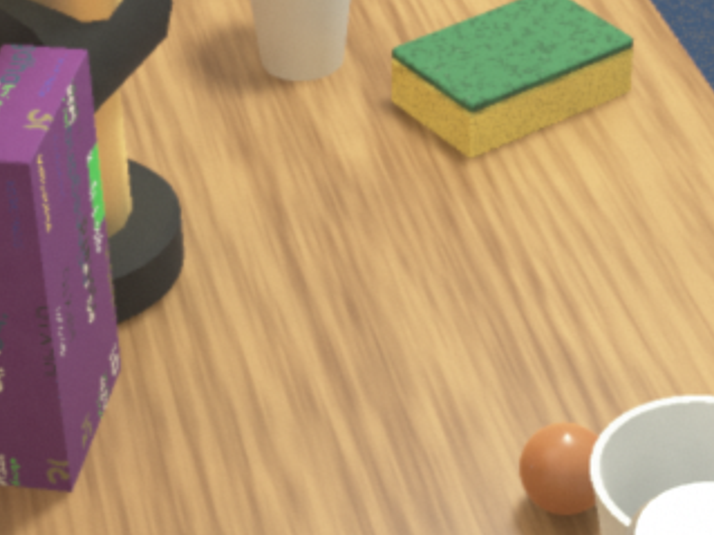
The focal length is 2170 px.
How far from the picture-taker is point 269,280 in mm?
1095

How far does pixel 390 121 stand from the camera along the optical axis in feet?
3.97

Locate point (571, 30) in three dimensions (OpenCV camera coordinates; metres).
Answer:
(0.119, -0.132, 1.216)

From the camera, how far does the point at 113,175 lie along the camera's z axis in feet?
3.45

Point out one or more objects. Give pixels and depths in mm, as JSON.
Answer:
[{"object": "box", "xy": [34, 263], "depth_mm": 894}]

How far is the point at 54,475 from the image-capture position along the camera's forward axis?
3.168 ft

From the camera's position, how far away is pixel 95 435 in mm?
1002

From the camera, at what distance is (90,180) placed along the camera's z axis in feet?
3.14

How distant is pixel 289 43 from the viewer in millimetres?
1229

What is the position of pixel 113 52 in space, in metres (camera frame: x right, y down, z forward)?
(-0.113, -0.099, 1.000)

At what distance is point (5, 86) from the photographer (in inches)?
35.85
